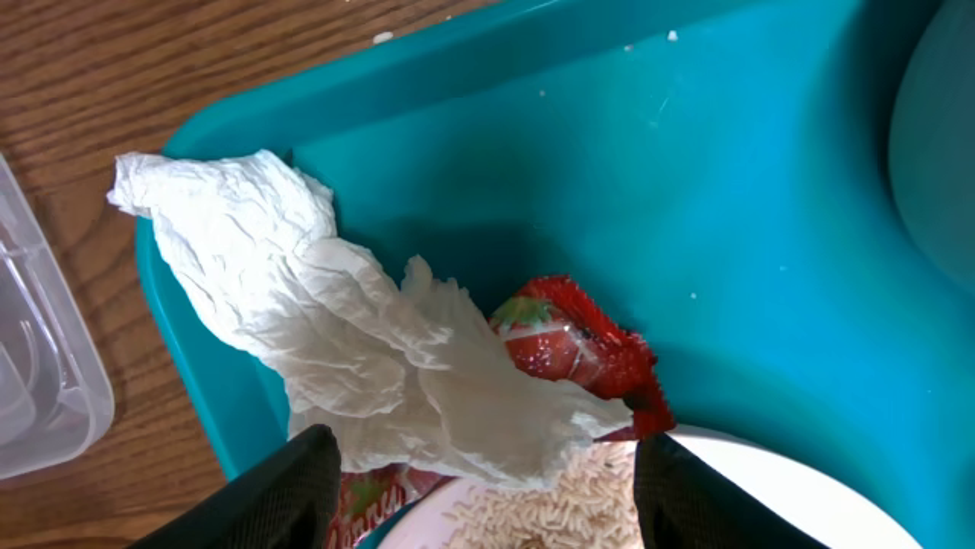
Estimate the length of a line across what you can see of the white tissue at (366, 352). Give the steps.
Physical size ~ 12.5 cm
Opposite edges: (117, 170), (546, 484)
Size in pixels = sqrt((546 - 117)**2 + (484 - 170)**2) = 532 px
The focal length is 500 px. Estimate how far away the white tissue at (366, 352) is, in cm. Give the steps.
Depth = focal length * physical size / size in pixels = 500 * 12.5 / 532 = 11.7 cm
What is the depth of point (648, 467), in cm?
9.0
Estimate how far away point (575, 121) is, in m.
0.134
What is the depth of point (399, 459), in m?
0.114
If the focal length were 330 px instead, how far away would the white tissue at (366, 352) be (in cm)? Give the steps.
Depth = focal length * physical size / size in pixels = 330 * 12.5 / 532 = 7.8 cm
